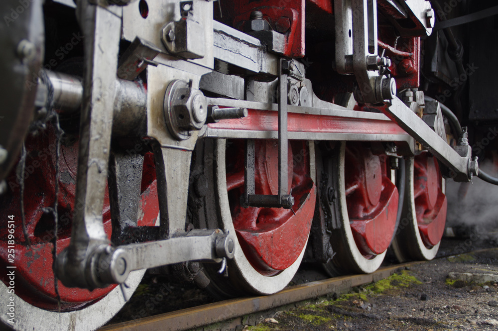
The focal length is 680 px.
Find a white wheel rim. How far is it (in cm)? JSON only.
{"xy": [239, 254], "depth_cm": 280.3}
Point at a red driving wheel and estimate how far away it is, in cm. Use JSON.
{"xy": [271, 224], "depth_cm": 298.6}
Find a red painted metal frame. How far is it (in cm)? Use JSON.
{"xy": [310, 124], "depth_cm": 286.7}
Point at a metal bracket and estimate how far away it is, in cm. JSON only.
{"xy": [282, 156], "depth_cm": 256.1}
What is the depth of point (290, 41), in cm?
260.9
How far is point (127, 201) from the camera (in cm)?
206.7
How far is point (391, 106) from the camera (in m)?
2.94
